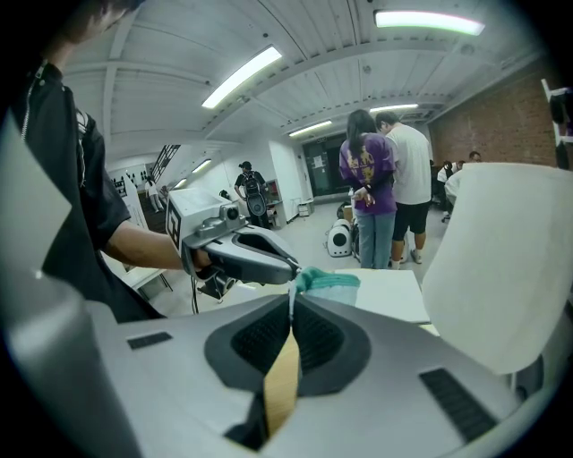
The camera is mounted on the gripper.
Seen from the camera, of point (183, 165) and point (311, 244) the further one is point (183, 165).
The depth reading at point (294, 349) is 0.29 meters.
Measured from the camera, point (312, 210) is 4.57 meters away.
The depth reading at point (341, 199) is 4.93 meters.
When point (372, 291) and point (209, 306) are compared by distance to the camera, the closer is point (372, 291).
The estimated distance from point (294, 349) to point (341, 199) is 5.21 meters.
